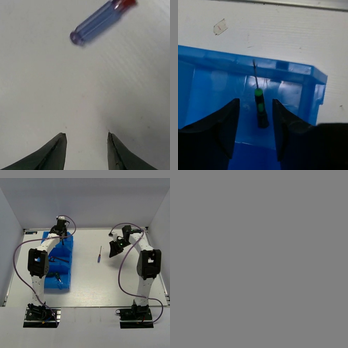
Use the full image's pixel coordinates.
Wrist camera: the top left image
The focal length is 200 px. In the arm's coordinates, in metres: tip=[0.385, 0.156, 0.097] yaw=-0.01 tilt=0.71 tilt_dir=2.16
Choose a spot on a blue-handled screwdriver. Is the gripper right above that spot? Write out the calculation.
Blue-handled screwdriver: pixel (99, 23)
Going straight down, the gripper lands at: (123, 109)
Offset right in the image ≈ -0.028 m
Offset up in the image ≈ 0.087 m
Image right, in the arm's axes = (cos(yaw), sin(yaw)) = (cos(-0.01), sin(-0.01)) = (1.000, -0.010)
Image up, in the arm's axes = (-sin(yaw), cos(yaw)) = (0.010, 1.000)
Move = offset right × image right + offset up × image up = -0.028 × (1.000, -0.010) + 0.087 × (0.010, 1.000) = (-0.027, 0.087) m
Target = tip + move = (0.385, 0.156) + (-0.027, 0.087) = (0.358, 0.243) m
Length of the move = √((-0.027)² + 0.087²) = 0.091 m
Lined up (within 0.02 m)? 0.091 ≥ 0.02, so no
